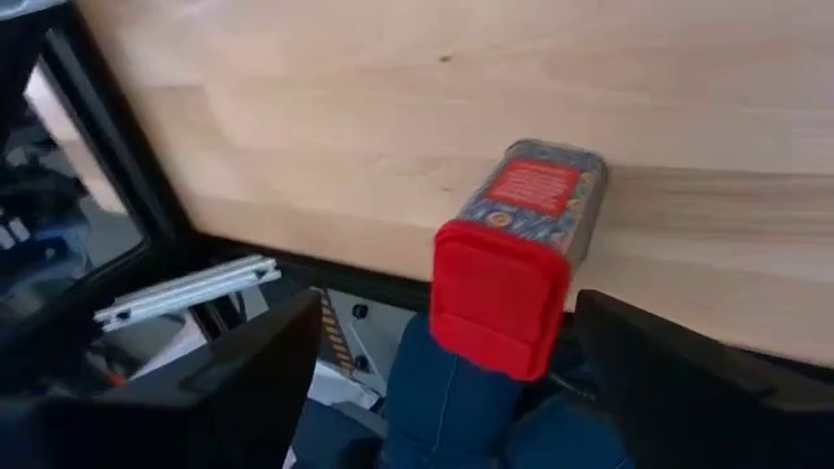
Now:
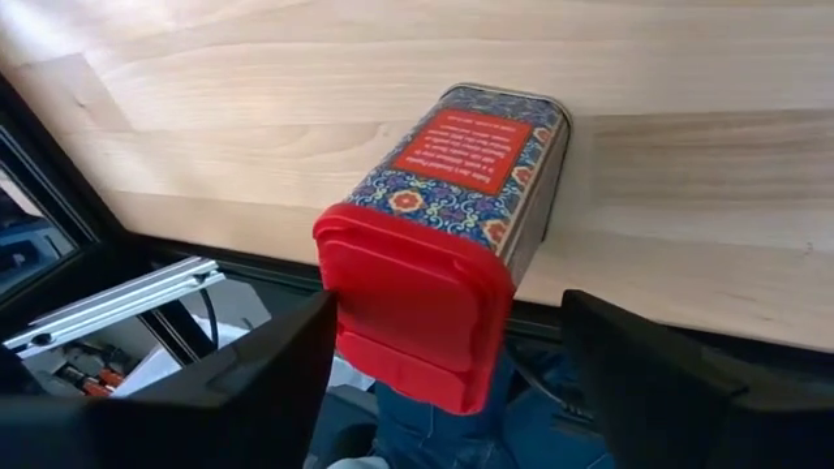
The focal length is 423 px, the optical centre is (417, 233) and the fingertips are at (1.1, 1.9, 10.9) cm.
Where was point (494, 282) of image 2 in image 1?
[561, 274]
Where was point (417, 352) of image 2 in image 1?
[499, 326]
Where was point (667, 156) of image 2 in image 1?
[680, 199]
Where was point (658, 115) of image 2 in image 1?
[673, 169]
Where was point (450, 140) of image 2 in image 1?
[524, 179]
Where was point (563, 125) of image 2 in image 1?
[602, 171]
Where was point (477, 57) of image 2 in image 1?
[529, 117]
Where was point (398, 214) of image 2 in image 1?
[495, 227]
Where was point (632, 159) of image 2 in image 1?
[654, 199]
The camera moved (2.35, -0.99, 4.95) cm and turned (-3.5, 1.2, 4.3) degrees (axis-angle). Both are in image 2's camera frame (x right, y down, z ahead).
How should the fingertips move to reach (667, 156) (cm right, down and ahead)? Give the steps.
Match in image 1: (680, 199)
Lens distortion: small
Corrected for the turn = (680, 199) rotated by (3.5, -1.2, -4.3) degrees = (666, 154)
Shift in y = 154 - 156 = -2 px, too small to triangulate
Depth by eye ≈ 13.3 cm
Right of the camera = (x - centre x) * depth / focal length = (667 - 417) * 13.3 / 423 = 7.9 cm
Down from the camera = (y - centre y) * depth / focal length = (156 - 233) * 13.3 / 423 = -2.4 cm
Offset = (right, down, depth) - fingertips = (7.9, -2.4, 13.3) - (1.1, 1.9, 10.9) = (6.8, -4.3, 2.4) cm
Would closing now pinch that exact spot? no
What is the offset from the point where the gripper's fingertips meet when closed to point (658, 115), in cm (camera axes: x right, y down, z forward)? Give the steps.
Match in image 1: (673, 169)
Lens distortion: small, but the parallax is too slight for a reliable depth
Depth by eye ≈ 12.7 cm
Right of the camera = (x - centre x) * depth / focal length = (658 - 417) * 12.7 / 423 = 7.2 cm
Down from the camera = (y - centre y) * depth / focal length = (115 - 233) * 12.7 / 423 = -3.5 cm
Offset = (right, down, depth) - fingertips = (7.2, -3.5, 12.7) - (1.1, 1.9, 10.9) = (6.1, -5.4, 1.8) cm
Would closing now pinch that exact spot? no
